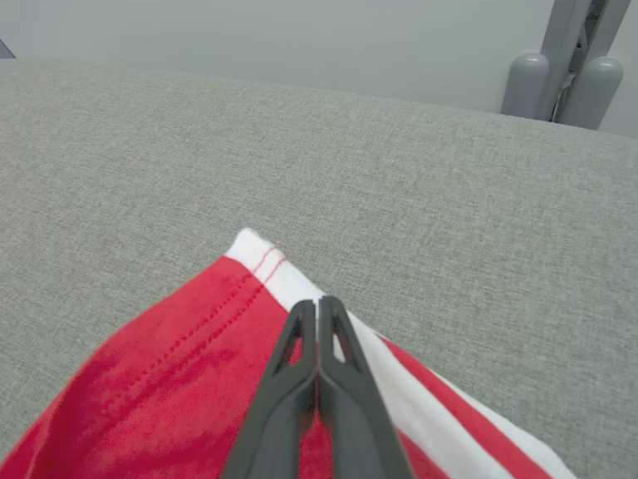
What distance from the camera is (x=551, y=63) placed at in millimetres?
446

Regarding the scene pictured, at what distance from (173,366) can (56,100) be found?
273mm

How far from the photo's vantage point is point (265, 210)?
21.0 cm

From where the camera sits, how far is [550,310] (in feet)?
0.515

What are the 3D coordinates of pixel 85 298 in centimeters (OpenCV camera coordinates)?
(-11.3, 2.8, 19.3)

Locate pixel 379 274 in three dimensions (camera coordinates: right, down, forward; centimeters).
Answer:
(2.6, 1.5, 17.7)

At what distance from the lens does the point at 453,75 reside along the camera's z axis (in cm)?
49.7

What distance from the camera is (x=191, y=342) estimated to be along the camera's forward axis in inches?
6.31

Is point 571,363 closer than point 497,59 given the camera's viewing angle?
Yes

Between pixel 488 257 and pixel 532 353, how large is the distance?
0.145 ft

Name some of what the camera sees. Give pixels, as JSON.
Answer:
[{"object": "white band", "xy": [411, 407]}]

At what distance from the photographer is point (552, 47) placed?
0.435 m

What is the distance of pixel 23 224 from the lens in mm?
233

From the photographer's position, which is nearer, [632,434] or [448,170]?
[632,434]

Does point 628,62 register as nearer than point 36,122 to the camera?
No

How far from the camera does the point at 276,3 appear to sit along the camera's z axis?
0.516m

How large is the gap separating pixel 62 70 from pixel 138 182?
0.200 metres

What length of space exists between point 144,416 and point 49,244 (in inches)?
4.88
